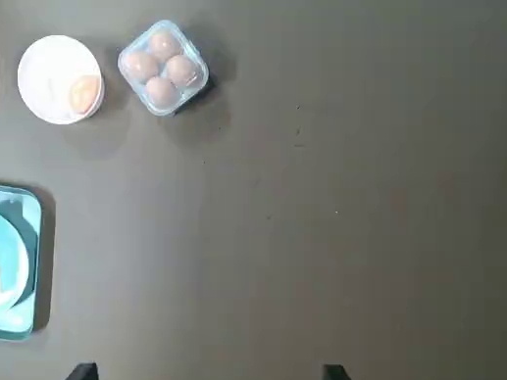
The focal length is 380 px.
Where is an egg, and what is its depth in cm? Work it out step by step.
Location: (165, 46)
Opposite edges: (151, 51), (175, 38)
Apparent span = √((175 - 151)² + (51 - 38)²) = 27 px
Real span ≈ 3.7 cm
Distance from the camera = focal length · real span / apparent span = 380 · 3.7 / 27 = 52.1 cm
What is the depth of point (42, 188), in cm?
59.3
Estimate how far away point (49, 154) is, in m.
0.586
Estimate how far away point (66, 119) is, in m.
0.545
